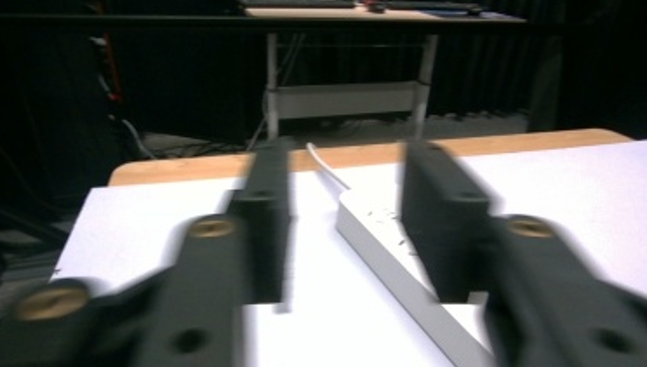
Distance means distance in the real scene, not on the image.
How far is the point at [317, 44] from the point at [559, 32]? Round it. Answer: around 50 inches
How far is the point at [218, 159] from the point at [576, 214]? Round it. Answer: around 17 inches
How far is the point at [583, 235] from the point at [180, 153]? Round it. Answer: around 76 inches
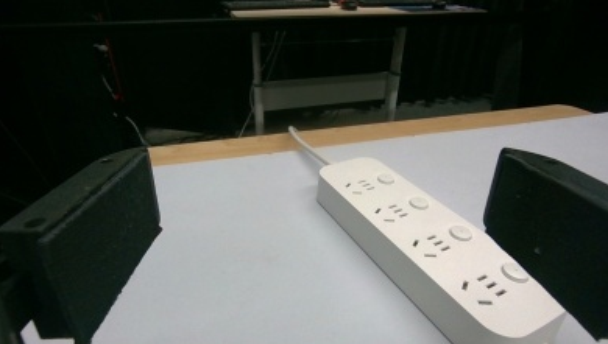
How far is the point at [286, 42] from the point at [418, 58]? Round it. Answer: around 41 inches
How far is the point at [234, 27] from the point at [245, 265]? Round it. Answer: around 37 inches
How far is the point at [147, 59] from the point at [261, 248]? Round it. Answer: around 75 inches
